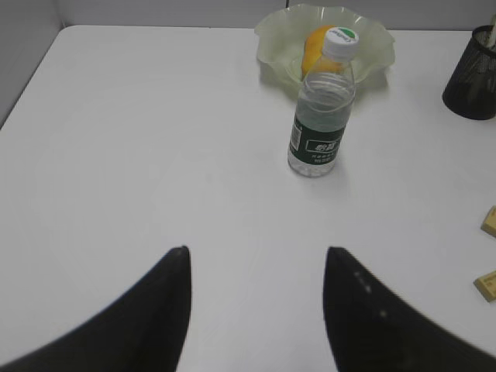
Which way, rightward or leftward in the camera's view, must the yellow eraser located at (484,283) be slid to knock into the bottle located at (326,96)?
=> leftward
Reading the image line by line, starting at the top like a page of text, which of the yellow eraser or the bottle located at (326,96) comes later?
=> the yellow eraser
Does moving the yellow eraser a short way to the right in the image take it farther from the bottle located at (326,96)?
=> yes
In a top-to-bottom list of what's in the photo, would the bottle located at (326,96) be placed after the yellow eraser?
=> no
